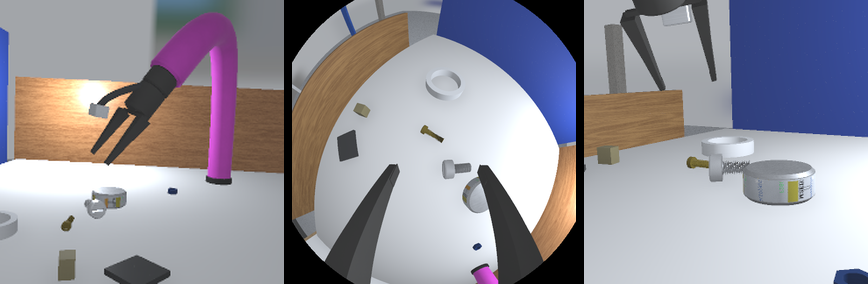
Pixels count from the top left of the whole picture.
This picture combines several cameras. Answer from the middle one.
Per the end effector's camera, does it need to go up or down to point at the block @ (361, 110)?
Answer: Up.
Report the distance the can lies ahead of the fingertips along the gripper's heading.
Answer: 4.6cm.
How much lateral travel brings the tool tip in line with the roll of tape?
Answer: Right 0.7cm.
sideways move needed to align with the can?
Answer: Right 7.9cm.
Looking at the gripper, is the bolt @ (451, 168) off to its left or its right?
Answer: Right.
